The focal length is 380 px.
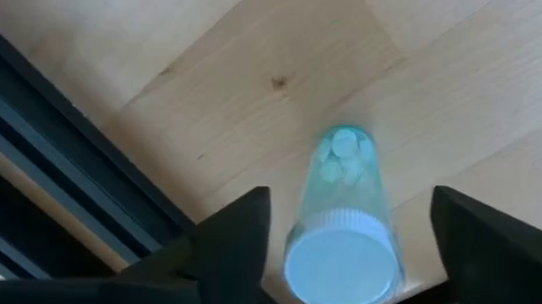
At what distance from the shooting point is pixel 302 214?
0.297ft

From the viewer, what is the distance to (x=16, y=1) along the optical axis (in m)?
0.137

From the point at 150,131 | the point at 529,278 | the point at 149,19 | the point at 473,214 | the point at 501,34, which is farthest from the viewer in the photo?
the point at 150,131

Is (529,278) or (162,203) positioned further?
(162,203)

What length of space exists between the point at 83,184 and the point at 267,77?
7.6cm

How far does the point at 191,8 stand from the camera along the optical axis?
125mm

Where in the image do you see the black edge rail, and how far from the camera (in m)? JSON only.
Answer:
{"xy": [51, 160], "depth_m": 0.138}

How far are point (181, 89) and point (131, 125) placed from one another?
1.06 inches

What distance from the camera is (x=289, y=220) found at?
0.158 meters

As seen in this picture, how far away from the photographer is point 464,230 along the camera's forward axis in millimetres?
78

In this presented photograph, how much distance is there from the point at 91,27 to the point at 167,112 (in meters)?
0.038

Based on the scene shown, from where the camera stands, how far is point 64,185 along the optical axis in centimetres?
14.4

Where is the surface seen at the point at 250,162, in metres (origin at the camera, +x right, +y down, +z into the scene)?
(-0.008, 0.004, 0.148)

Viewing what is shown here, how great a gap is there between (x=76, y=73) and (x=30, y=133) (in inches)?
1.04

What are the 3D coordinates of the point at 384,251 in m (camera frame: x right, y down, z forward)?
(0.024, 0.021, 0.078)

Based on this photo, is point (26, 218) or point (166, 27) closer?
point (166, 27)

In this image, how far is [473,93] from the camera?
11.8 centimetres

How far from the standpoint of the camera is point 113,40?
0.446 feet
